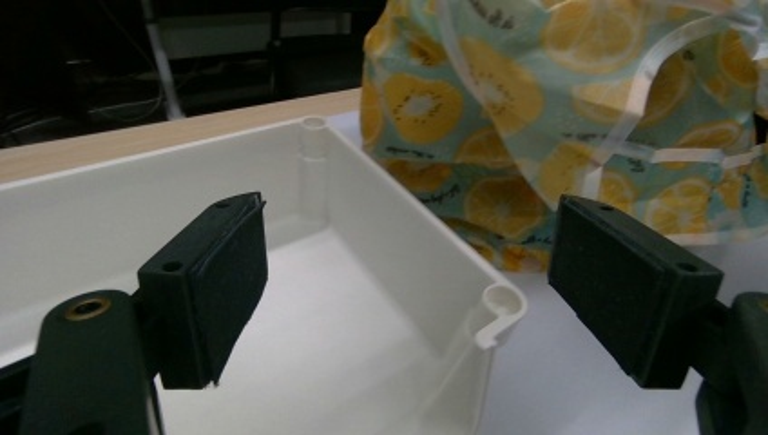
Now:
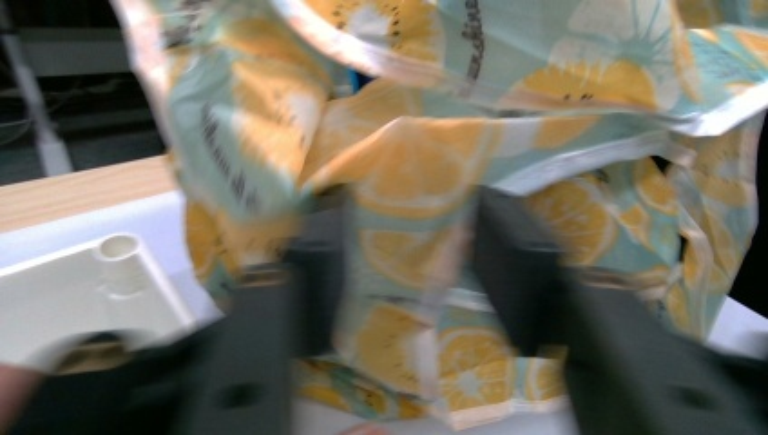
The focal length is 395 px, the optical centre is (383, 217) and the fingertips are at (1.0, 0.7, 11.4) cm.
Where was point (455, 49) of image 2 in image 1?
out of view
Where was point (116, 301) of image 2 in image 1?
[309, 163]
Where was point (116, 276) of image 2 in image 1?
[311, 143]
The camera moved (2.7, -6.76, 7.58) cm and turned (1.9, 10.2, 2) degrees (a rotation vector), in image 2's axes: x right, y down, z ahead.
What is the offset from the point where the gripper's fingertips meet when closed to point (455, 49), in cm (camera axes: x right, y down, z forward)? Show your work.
Match in image 1: out of view, so can't triangulate
Estimated depth ≈ 9.9 cm
Right of the camera = (x - centre x) × depth / focal length = (455 - 383) × 9.9 / 395 = 1.8 cm
Down from the camera = (y - centre y) × depth / focal length = (49 - 217) × 9.9 / 395 = -4.2 cm
Offset = (right, down, depth) - fingertips = (1.8, -4.2, 9.9) - (1.0, 0.7, 11.4) = (0.8, -4.9, -1.5) cm
Is that point where the fingertips would close? no
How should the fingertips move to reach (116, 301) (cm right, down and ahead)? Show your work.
Match in image 1: (309, 163)
Lens distortion: small
Without the rotation = (309, 163) rotated by (-1.9, -10.2, -2) degrees = (232, 178)
Shift in y = 178 - 301 = -123 px
Pixels from centre = 178 - 217 = -39 px
Depth = (focal length × move down - pixels from centre × move ahead) / shift = (395 × (-6.76) - (-39) × 7.58) / (-123) = (-2670.2 - (-295.62)) / (-123) = -2374.58 / (-123) = 19.3 cm
Right of the camera ≈ -13.2 cm
Down from the camera ≈ 4.2 cm
Offset = (right, down, depth) - fingertips = (-13.2, 4.2, 19.3) - (1.0, 0.7, 11.4) = (-14.2, 3.5, 7.9) cm
Is that point where the fingertips would close? no
